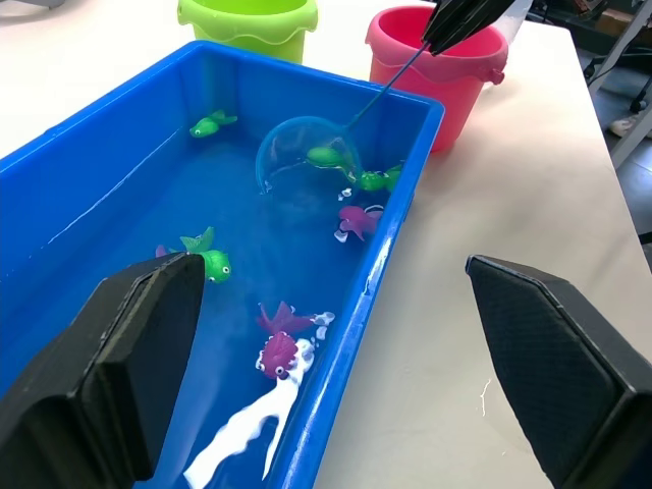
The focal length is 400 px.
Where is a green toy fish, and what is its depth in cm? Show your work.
Pixel: (209, 124)
Endpoints: (190, 134), (226, 116)
Apparent size = √((226 - 190)² + (134 - 116)²) = 40 px
True size ≈ 3.0 cm
Distance from the camera = focal length × true size / apparent size = 400 × 3.0 / 40 = 30.0 cm
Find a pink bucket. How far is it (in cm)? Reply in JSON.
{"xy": [451, 76], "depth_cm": 27.0}
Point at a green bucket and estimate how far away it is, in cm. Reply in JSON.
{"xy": [270, 28], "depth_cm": 29.1}
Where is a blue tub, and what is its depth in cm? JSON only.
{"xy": [116, 182], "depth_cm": 24.5}
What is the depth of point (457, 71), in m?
0.267
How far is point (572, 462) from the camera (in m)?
0.061
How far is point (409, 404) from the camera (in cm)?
19.3
